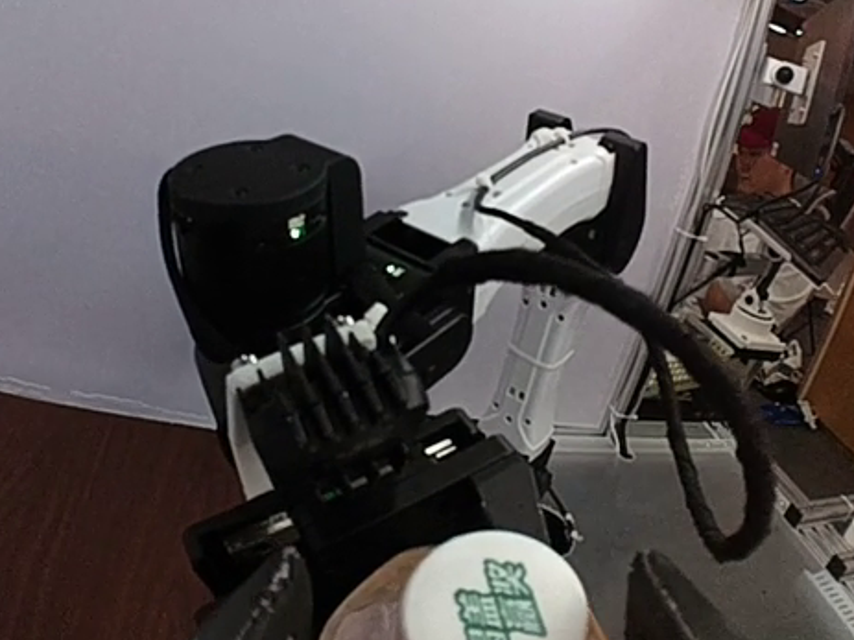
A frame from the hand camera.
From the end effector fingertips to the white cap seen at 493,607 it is 16 mm.
